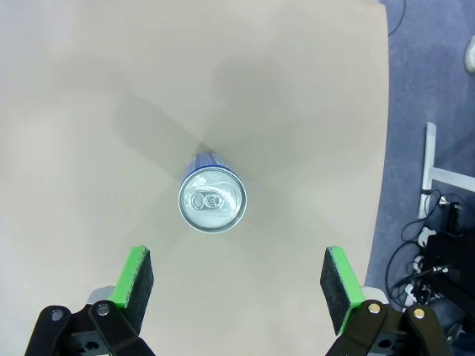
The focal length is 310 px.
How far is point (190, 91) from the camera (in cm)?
34.2
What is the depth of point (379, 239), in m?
1.464
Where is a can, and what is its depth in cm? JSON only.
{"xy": [211, 191], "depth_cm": 23.3}
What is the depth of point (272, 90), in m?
0.354
